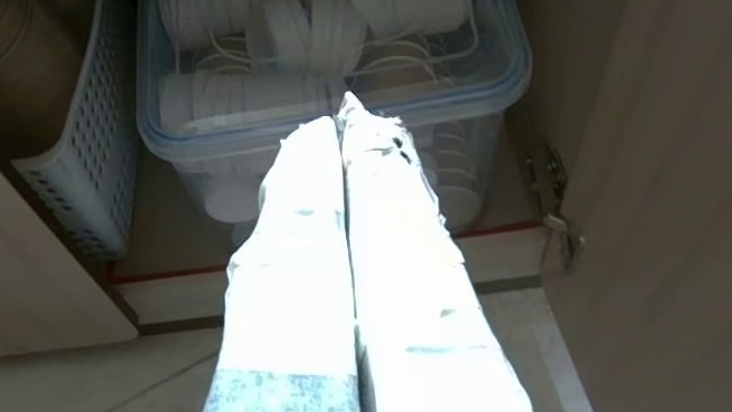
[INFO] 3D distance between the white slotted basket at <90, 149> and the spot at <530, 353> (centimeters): 47
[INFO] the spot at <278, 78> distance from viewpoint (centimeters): 57
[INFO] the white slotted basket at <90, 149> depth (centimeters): 63
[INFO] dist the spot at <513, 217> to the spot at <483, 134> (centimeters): 14
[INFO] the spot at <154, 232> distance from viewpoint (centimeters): 73
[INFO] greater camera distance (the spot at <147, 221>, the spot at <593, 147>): spot at <147, 221>
